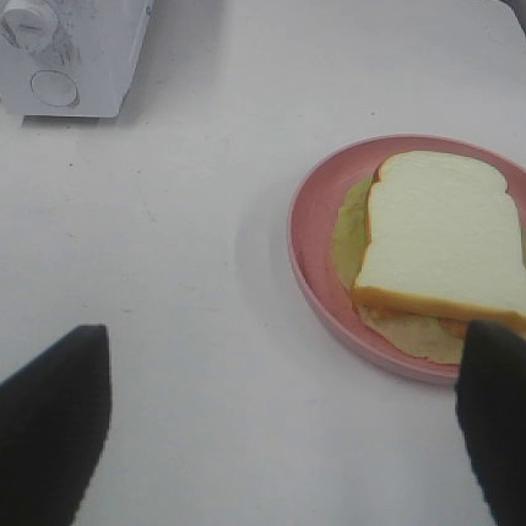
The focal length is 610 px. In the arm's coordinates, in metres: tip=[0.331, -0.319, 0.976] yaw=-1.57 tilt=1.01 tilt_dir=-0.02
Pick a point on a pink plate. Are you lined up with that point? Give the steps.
Pink plate: at (316, 201)
Where the gripper would land if lowered straight down: below the image
Offset right in the image ≈ 0.039 m
Offset up in the image ≈ 0.233 m
Image right, in the arm's axes = (cos(yaw), sin(yaw)) = (cos(-1.57), sin(-1.57)) = (0.001, -1.000)
Image up, in the arm's axes = (-sin(yaw), cos(yaw)) = (1.000, 0.001)
Move = offset right * image right + offset up * image up = 0.039 * (0.001, -1.000) + 0.233 * (1.000, 0.001) = (0.233, -0.039) m
New position = tip + move = (0.331, -0.319) + (0.233, -0.039) = (0.564, -0.358) m
Length of the move = sqrt(0.233^2 + (-0.039)^2) = 0.236 m
Lined up (within 0.02 m)? 0.236 >= 0.02, so no
